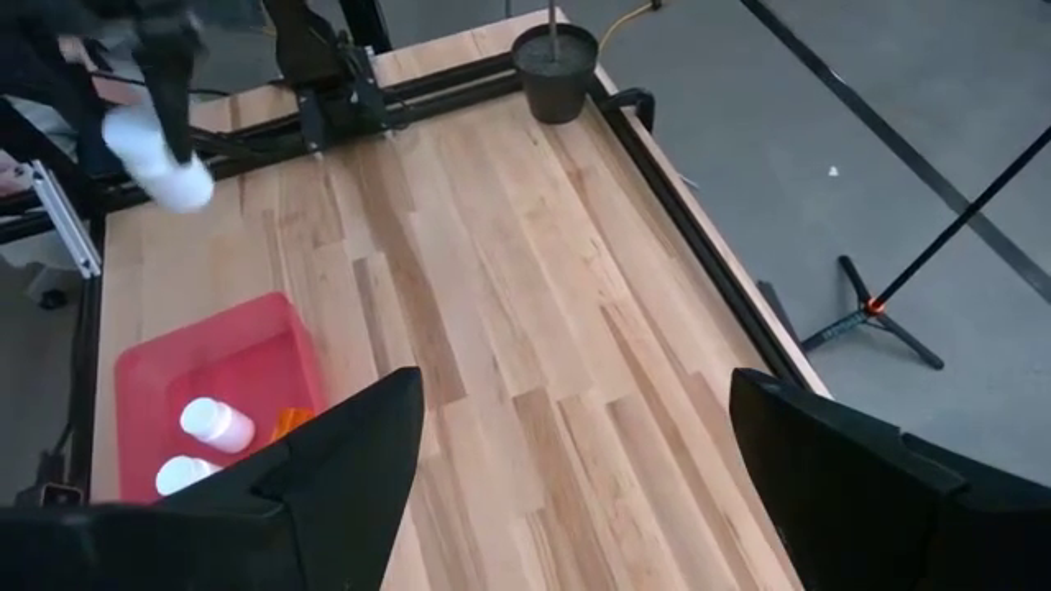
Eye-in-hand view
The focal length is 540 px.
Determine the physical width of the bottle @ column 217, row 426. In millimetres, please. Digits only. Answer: 40
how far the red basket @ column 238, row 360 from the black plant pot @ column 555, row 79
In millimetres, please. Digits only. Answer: 532
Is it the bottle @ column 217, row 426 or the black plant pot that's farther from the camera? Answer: black plant pot
